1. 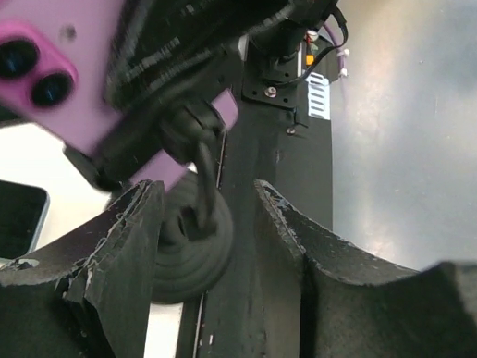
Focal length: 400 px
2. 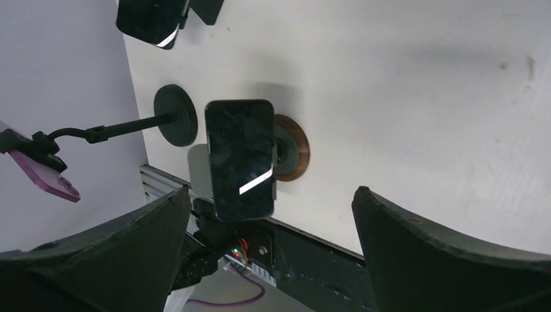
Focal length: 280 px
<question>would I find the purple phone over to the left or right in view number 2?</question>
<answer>left</answer>
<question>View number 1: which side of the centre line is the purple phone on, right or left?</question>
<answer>left</answer>
